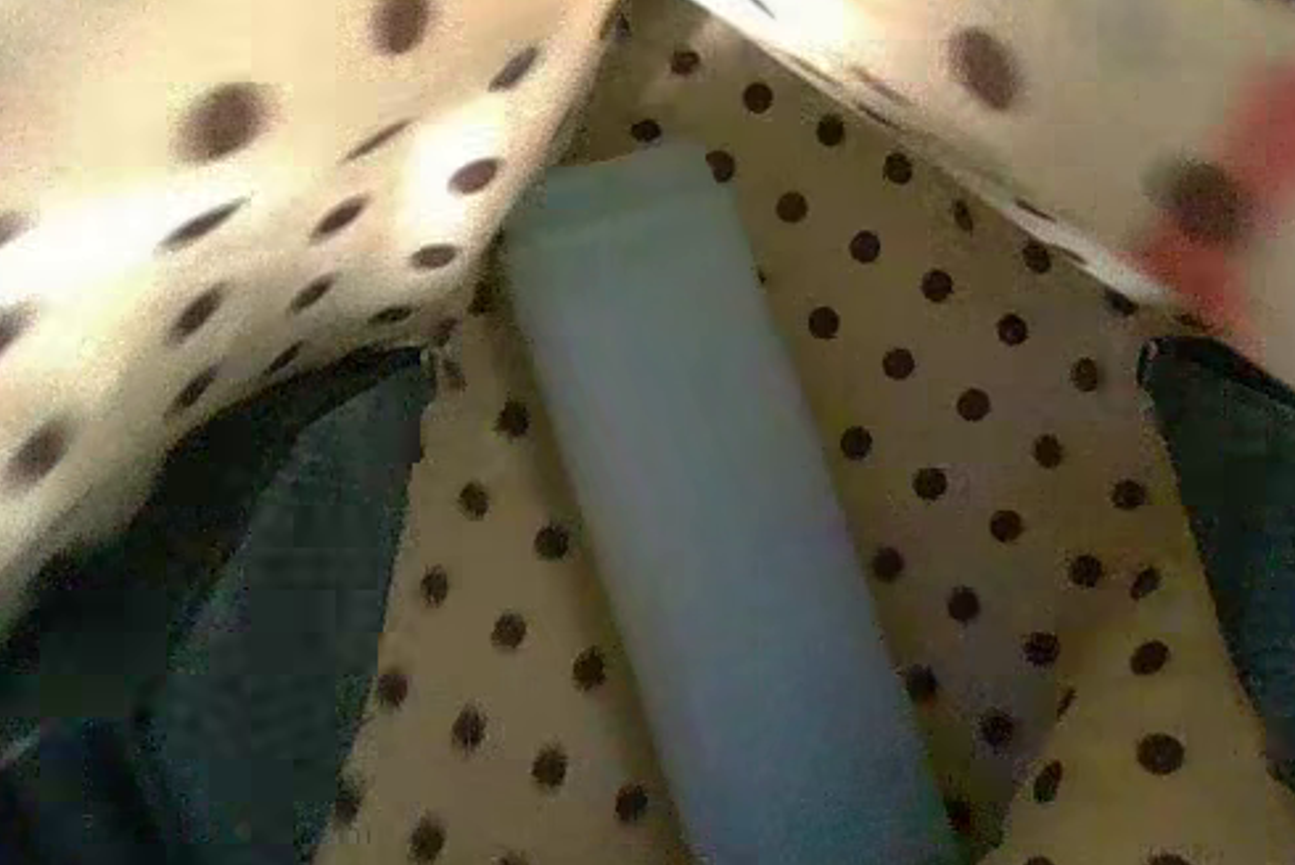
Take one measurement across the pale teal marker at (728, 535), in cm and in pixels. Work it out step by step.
Real size ~ 2.4 cm
Edges: (604, 577), (837, 500)
Size in pixels = sqrt((837 - 604)**2 + (577 - 500)**2) = 245 px
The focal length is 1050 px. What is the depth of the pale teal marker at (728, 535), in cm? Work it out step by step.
Depth = focal length * real size / size in pixels = 1050 * 2.4 / 245 = 10.3 cm
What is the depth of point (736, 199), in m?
0.12
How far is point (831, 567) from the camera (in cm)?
10.3
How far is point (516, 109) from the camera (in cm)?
8.6
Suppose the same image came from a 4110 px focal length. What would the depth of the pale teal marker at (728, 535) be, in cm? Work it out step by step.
Depth = focal length * real size / size in pixels = 4110 * 2.4 / 245 = 40.3 cm
